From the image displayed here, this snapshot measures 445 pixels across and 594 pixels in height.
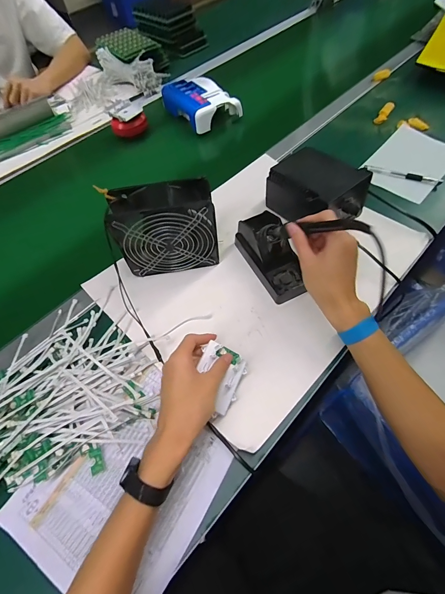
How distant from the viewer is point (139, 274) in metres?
0.521

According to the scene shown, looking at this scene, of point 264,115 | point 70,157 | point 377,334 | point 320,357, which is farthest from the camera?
point 264,115

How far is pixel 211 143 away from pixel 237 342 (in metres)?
0.573

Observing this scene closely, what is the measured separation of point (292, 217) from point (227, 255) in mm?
140

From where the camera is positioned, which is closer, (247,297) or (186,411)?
(186,411)

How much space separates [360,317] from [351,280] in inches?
1.90

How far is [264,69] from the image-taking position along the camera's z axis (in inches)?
52.03

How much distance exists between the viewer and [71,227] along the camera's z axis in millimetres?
943

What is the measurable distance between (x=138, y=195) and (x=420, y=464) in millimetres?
500

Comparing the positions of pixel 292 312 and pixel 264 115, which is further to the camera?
pixel 264 115

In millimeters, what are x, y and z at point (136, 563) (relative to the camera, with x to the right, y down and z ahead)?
(-75, 233, 265)

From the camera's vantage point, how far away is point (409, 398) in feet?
1.193

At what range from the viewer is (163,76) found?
879 millimetres

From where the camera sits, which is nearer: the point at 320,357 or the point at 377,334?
the point at 377,334

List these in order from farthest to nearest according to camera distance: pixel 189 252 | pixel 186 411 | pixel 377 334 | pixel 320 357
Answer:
pixel 189 252
pixel 320 357
pixel 377 334
pixel 186 411

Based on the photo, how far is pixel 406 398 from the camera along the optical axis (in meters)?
0.365

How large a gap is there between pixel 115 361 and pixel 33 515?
193 mm

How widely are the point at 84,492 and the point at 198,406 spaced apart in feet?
0.595

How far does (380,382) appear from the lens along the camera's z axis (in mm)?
381

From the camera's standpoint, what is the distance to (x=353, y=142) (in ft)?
2.489

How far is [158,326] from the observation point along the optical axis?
475 mm

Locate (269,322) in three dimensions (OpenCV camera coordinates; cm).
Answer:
(7.2, 4.0, 46.7)

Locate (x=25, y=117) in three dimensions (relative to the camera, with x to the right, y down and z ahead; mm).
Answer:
(-503, -457, 774)
